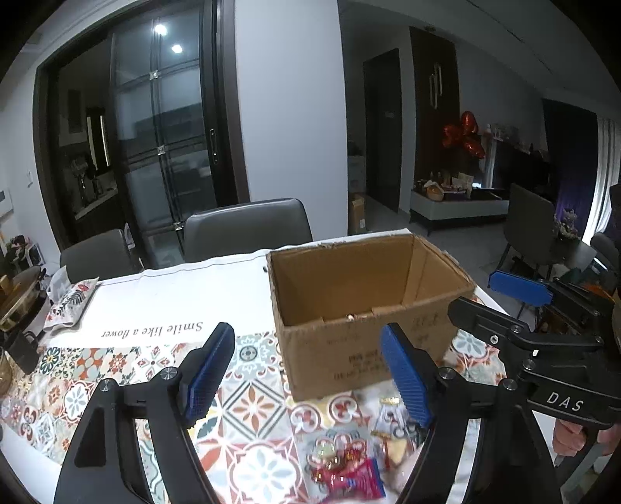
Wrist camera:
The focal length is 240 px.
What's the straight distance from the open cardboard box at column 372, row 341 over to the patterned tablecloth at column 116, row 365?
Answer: Around 45.1 centimeters.
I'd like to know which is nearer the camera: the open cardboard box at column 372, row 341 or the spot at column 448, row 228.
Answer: Going with the open cardboard box at column 372, row 341.
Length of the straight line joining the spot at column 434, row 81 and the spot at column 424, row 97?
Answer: About 23.5 centimeters apart.
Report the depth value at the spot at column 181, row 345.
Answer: It's roughly 36.9 centimeters from the lens.
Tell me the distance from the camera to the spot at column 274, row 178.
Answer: Estimated at 128.3 centimeters.
